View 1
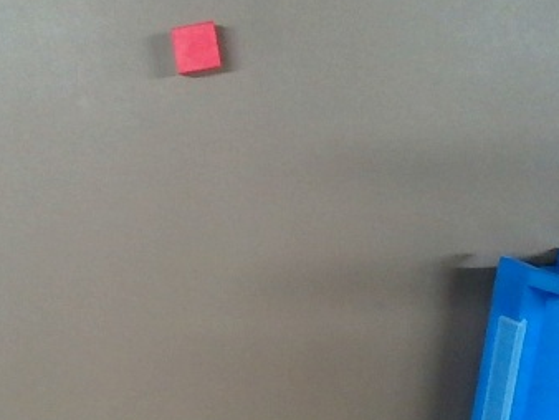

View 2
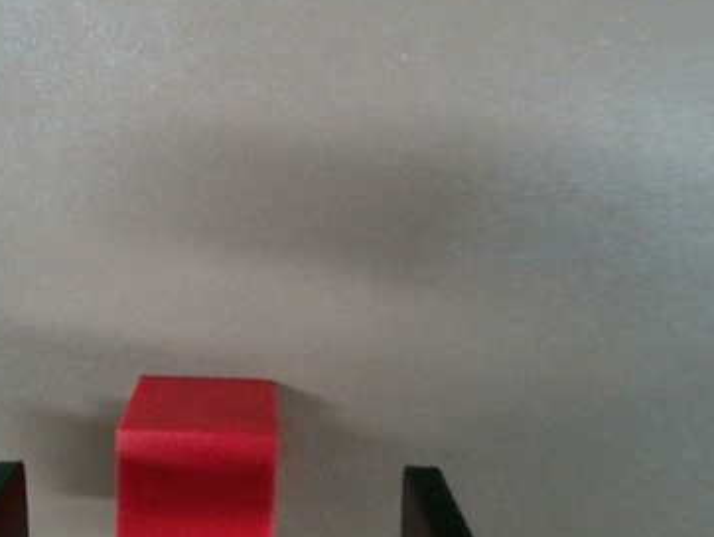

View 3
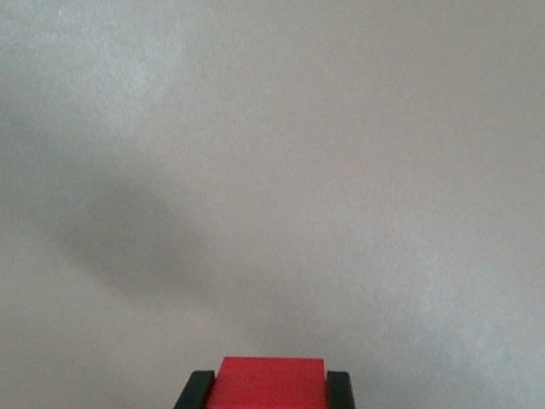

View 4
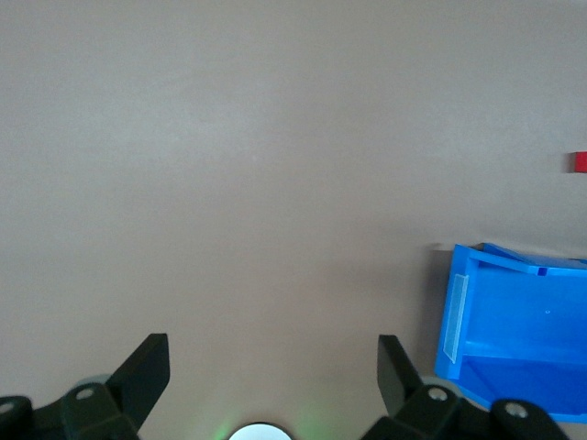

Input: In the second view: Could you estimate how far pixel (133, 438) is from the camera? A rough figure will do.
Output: ~6 inches.
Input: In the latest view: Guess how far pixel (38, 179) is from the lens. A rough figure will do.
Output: ~25 inches.
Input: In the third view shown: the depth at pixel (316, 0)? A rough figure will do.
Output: ~10 inches.
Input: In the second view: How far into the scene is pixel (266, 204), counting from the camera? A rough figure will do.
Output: ~7 inches.
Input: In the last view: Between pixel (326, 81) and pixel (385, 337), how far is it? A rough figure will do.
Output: ~22 inches.
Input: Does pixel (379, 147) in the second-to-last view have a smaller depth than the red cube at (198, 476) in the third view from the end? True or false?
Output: False.
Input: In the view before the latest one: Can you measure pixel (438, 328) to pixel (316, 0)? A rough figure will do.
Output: ~8 inches.
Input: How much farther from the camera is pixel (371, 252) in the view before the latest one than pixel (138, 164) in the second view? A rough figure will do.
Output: 4 inches.
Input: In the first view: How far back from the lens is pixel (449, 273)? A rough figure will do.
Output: ~23 inches.
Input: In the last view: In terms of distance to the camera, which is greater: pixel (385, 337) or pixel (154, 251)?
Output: Pixel (154, 251).
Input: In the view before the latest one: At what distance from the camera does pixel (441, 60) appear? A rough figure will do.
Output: ~11 inches.
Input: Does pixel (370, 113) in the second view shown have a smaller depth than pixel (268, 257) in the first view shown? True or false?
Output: True.
